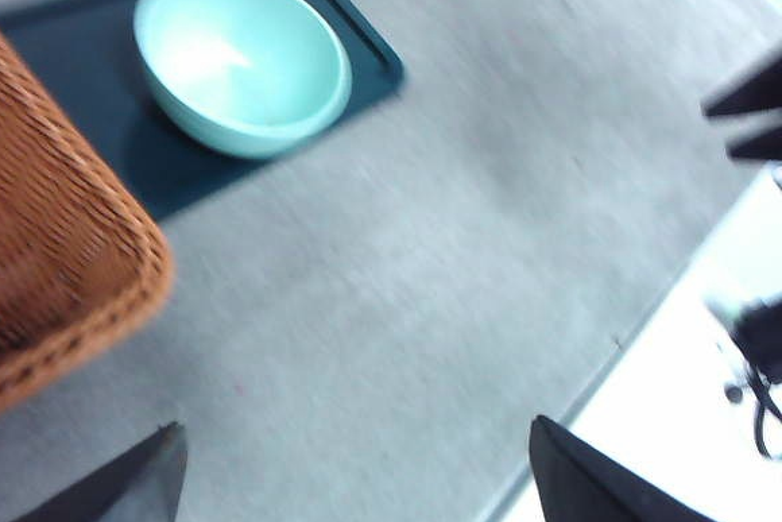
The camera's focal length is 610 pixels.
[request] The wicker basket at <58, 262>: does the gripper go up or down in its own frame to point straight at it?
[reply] Down
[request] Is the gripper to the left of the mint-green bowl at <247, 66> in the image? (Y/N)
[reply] N
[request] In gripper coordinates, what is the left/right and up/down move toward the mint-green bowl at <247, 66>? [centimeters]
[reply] Left: 7.7 cm, then up: 6.7 cm
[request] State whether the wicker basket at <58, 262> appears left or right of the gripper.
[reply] Left
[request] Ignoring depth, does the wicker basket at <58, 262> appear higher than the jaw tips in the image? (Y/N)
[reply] Y
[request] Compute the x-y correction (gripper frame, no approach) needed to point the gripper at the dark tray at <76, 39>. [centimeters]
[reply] Left: 17.6 cm, then up: 8.2 cm
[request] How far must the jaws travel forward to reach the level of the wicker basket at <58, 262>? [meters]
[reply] Roughly 0.189 m
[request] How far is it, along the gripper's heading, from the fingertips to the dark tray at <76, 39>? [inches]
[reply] Roughly 11.9 in
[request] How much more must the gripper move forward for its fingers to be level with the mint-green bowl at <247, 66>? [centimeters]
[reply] Roughly 33.4 cm
